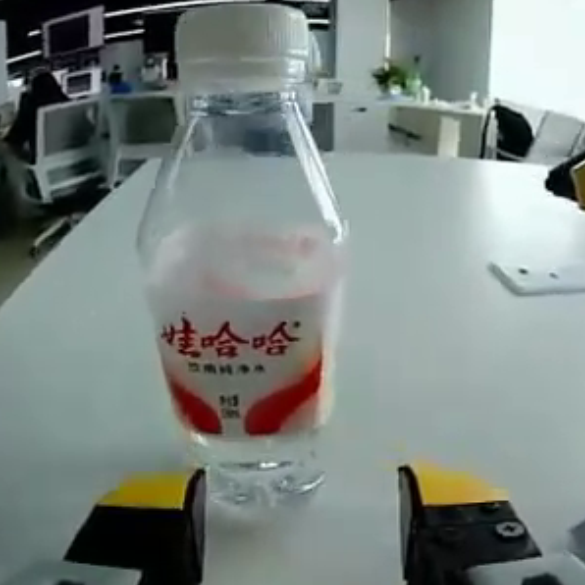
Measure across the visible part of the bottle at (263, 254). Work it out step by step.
Actual size ≈ 5.1 cm
Edges: (140, 254), (342, 254)
Size in the image = 342 − 140 = 202 px
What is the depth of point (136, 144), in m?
2.005
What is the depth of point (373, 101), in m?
2.824
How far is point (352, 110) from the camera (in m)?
2.816
